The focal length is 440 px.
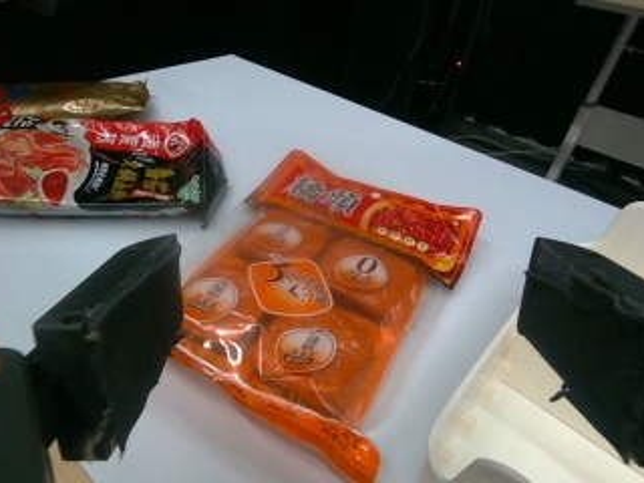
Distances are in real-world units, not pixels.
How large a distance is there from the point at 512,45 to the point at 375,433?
2.155m

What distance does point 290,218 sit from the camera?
34.5 cm

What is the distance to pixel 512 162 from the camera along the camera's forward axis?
1.948 metres

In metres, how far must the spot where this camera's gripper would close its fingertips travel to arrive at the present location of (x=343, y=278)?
0.183

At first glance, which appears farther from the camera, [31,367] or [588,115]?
[588,115]

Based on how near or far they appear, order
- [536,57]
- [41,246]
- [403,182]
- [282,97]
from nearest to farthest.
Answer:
[41,246] → [403,182] → [282,97] → [536,57]

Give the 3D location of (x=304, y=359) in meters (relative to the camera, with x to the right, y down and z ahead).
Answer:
(-0.009, 0.064, 0.237)

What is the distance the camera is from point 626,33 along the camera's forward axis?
4.458ft

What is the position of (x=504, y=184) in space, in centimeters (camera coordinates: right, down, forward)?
(19.6, -6.2, 47.7)

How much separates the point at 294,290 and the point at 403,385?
0.086m

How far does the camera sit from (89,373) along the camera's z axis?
6.2 cm

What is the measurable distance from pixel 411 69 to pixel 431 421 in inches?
62.29

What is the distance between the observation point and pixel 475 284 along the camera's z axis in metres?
0.340

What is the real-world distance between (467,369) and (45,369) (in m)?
0.258

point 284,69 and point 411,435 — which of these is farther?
point 284,69

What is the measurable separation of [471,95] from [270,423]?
7.421 ft

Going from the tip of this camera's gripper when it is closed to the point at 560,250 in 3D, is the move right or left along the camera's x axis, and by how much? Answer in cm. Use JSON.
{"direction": "right", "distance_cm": 4.2}

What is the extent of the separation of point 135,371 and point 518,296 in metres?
0.319

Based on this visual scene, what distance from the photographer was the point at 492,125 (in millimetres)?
2205

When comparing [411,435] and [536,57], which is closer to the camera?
[411,435]

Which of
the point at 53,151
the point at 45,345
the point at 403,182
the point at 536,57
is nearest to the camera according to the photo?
the point at 45,345

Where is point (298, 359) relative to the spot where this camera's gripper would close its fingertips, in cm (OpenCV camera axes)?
(-1.8, 5.5, 12.4)

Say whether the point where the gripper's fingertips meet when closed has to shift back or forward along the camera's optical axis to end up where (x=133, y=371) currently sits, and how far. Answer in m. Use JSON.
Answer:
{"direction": "back", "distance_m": 0.040}

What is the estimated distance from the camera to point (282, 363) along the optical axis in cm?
23.5

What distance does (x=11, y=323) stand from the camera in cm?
25.8

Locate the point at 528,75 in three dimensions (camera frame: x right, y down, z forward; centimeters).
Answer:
(92.7, -74.8, 199.3)

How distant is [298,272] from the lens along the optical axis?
29.1 centimetres
